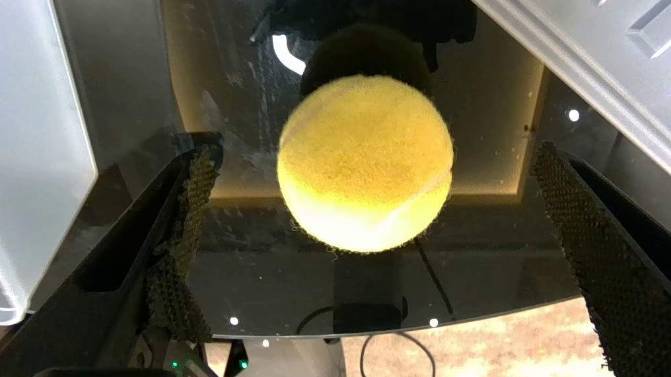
Between pixel <284, 46> and the ball seen at <366, 160>, how far is it? No need to be exact.
~3 inches
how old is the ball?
i can't tell how old it is from the photo.
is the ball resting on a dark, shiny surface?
yes, it's on a dark, glossy surface.
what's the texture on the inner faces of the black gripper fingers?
rough and bumpy, like a fine grid
is the camera less than 3 inches away from pixel <479, 82>
Write 1 for yes and 0 for no.
0
Which one is deeper in the image, pixel <347, 19> or the ball seen at <366, 160>?
Pixel <347, 19>
Is pixel <234, 53> less than 20 inches out from the lens? Write 1 for yes and 0 for no.
1
